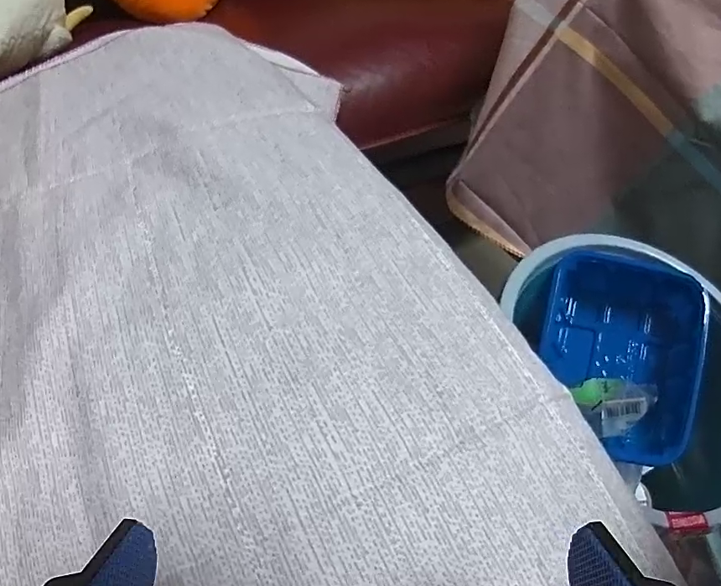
Between the spot at pixel 325,366 and the spot at pixel 2,236, the lens is nearest to the spot at pixel 325,366.
Between the spot at pixel 703,246 and the spot at pixel 493,407, the lens is nearest to the spot at pixel 493,407.
Between the spot at pixel 472,287 and the spot at pixel 639,515, the lens is nearest to the spot at pixel 639,515.
The distance from the spot at pixel 639,515 to the spot at pixel 472,287 is 131 millimeters.
The distance of the spot at pixel 493,407 from the spot at pixel 703,246 is about 316 millimeters.
The camera is separated from the spot at pixel 608,409 by 297 millimeters.
